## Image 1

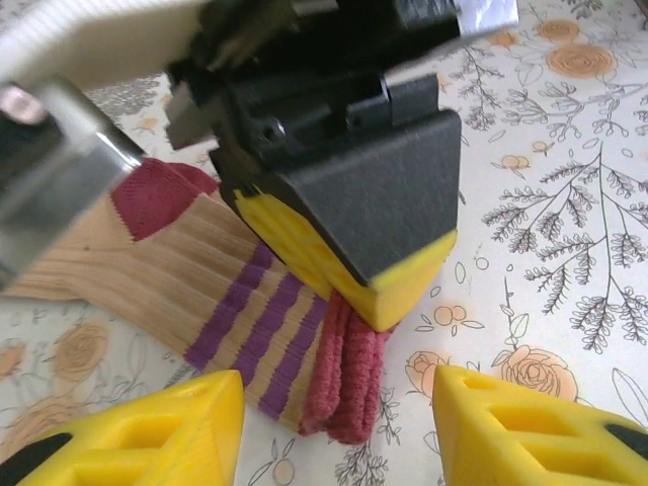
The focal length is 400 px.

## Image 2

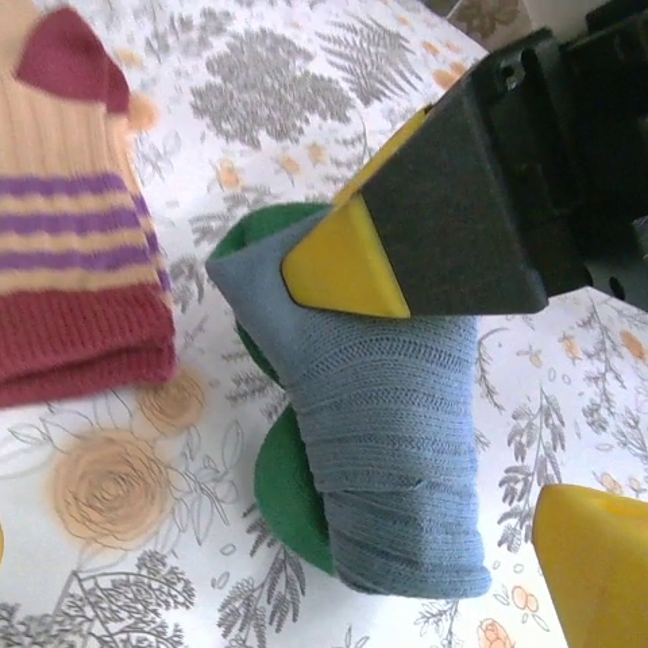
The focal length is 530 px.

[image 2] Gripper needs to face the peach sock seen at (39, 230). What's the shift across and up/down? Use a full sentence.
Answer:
The end effector points straight at the peach sock seen at (39, 230) after shifting 90 mm left and 13 mm up.
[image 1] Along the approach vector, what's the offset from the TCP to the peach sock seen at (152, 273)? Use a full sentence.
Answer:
Moving straight along its axis, the tool tip reaches the level of the peach sock seen at (152, 273) after 99 mm.
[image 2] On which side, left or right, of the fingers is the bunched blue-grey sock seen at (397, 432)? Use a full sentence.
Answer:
Horizontally, the bunched blue-grey sock seen at (397, 432) is offset from the gripper to the right.
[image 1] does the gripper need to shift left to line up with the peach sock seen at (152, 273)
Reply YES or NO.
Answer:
YES.
